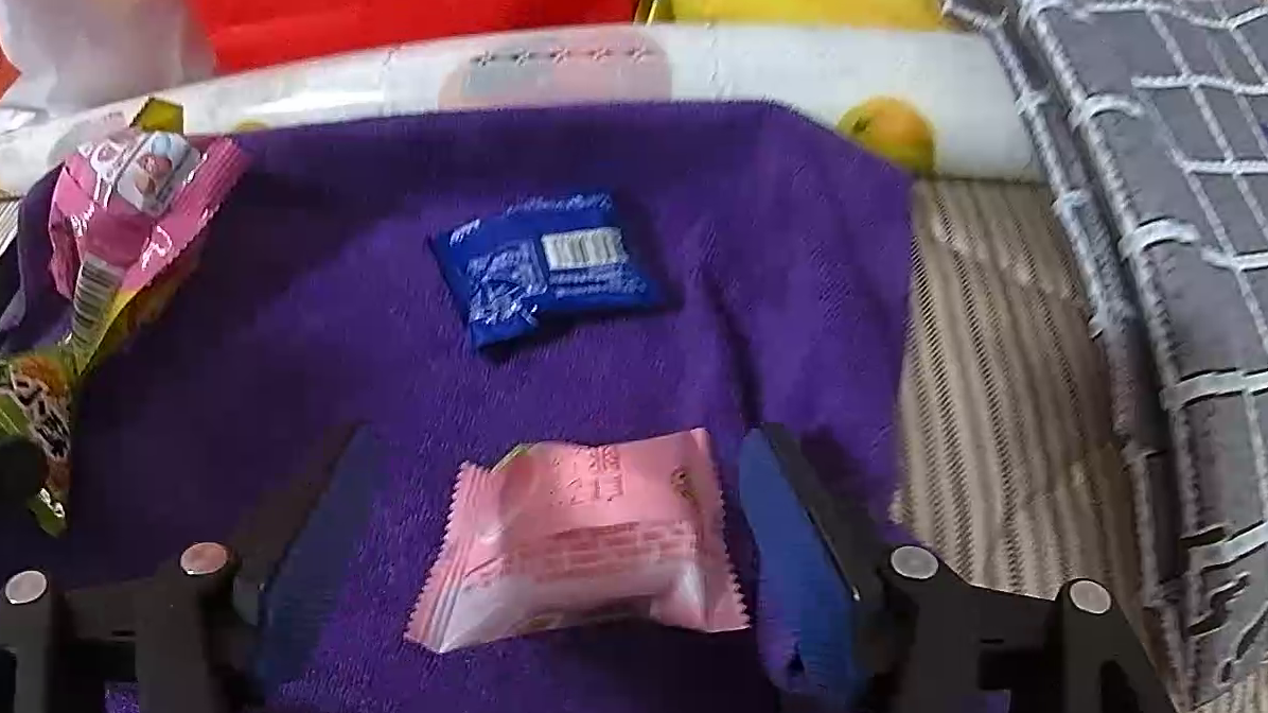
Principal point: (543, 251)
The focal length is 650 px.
Please state where the blue packet is relative to the camera as three numbers (x, y, z) in mm, using axes x right, y down, z forward. (0, -2, 193)
